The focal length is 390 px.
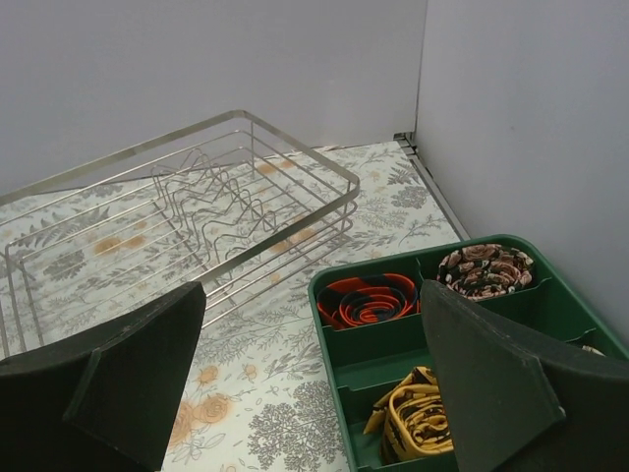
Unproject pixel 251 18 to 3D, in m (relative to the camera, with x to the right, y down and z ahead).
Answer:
(-0.099, -0.344, 0.593)

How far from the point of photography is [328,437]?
0.35m

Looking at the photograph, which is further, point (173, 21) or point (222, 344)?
point (173, 21)

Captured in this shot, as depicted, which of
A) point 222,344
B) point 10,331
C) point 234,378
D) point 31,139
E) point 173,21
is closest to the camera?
point 234,378

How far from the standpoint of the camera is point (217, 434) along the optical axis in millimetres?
361

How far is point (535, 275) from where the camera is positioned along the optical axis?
38.4 centimetres

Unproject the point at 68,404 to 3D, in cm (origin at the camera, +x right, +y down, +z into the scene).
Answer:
(-4.4, 2.9, 6.8)

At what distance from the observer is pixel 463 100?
0.54 meters

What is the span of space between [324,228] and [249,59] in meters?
0.32

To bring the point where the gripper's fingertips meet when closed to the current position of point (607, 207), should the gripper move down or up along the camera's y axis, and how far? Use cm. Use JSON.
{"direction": "up", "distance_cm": 4.6}

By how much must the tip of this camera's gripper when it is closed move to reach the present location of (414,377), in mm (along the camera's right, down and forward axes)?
(81, 91, 160)

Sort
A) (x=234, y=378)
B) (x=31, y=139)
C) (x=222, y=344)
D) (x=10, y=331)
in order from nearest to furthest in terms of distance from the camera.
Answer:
(x=234, y=378) → (x=222, y=344) → (x=10, y=331) → (x=31, y=139)

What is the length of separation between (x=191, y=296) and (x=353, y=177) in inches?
13.79

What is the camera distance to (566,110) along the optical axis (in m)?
0.35

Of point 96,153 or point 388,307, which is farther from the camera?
point 96,153

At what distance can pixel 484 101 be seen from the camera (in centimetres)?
49.1

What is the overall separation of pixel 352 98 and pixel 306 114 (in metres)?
0.09

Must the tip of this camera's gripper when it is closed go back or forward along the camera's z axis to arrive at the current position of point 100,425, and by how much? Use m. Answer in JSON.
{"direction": "back", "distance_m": 0.071}

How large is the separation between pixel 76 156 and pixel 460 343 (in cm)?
77.7

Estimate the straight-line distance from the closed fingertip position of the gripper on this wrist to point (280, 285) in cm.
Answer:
34.7

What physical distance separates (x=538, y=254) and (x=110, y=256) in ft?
1.80

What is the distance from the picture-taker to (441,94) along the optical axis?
609mm

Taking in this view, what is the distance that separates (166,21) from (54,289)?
42.3 cm

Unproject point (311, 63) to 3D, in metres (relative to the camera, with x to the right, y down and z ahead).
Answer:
(-0.007, -0.299, 0.651)

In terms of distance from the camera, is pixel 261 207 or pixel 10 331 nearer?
pixel 10 331

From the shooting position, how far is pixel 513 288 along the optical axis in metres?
0.38

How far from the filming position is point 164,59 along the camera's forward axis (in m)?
0.61
